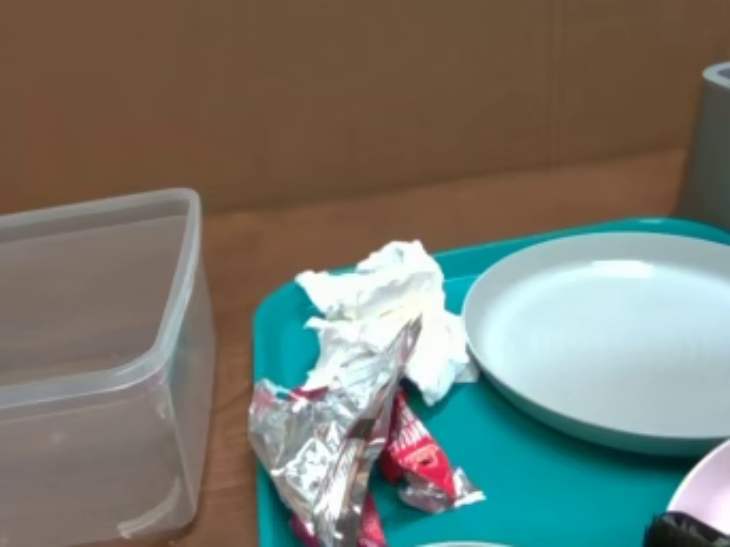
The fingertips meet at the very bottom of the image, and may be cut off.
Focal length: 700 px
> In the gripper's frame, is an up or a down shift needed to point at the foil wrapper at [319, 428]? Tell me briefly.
Move down.
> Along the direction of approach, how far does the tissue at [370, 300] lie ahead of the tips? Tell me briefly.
25.7 centimetres in the pointing direction.
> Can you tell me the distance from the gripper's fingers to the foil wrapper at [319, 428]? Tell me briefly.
It's 19.5 centimetres.
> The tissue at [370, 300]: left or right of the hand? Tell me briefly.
Pretty sure it's right.
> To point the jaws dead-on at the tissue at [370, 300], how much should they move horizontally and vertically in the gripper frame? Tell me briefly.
You'd move 3.0 centimetres to the right and 9.2 centimetres down.
